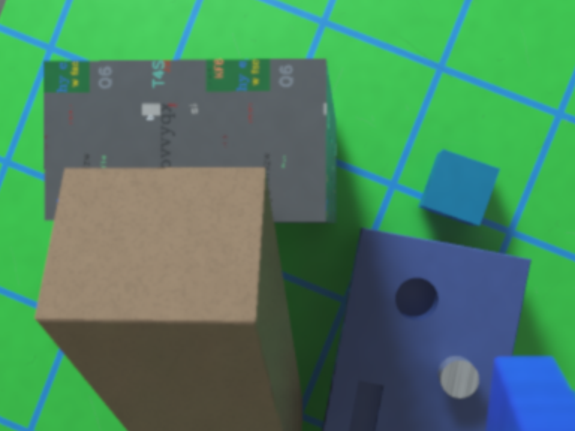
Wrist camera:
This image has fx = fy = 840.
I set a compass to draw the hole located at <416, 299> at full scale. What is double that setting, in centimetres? 1.7 cm
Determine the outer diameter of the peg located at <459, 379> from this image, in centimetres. 1.4 cm
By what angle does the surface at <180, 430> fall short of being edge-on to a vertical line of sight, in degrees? 30°
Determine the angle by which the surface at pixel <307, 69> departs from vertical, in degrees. 90°
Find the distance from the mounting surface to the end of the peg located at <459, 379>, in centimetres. 1.1 cm
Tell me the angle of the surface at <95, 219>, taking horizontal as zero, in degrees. 30°
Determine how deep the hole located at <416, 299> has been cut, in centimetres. 1.4 cm
